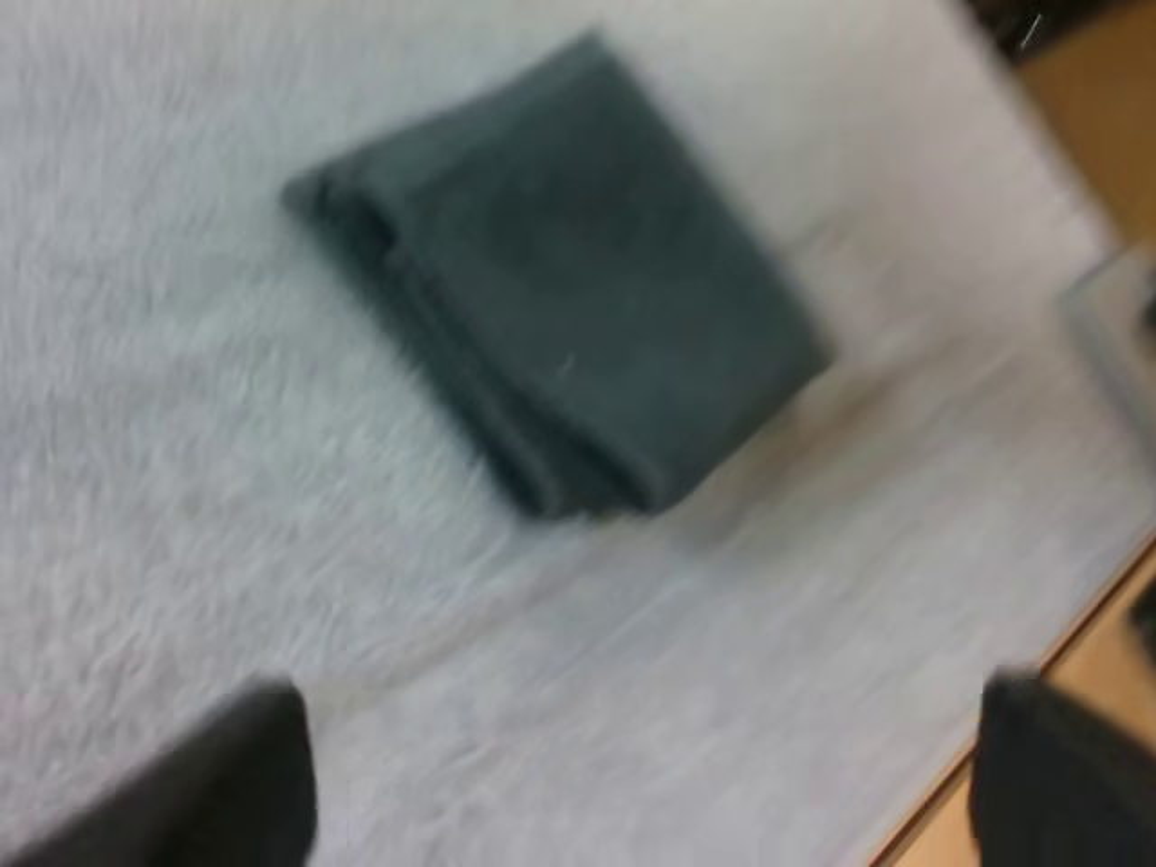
Would you mind estimating how wide the towel at (611, 335) is? [cm] Digits only.
=> 14.0
How much distance separates the camera from the towel at (611, 335)? [cm] Digits only.
=> 34.3
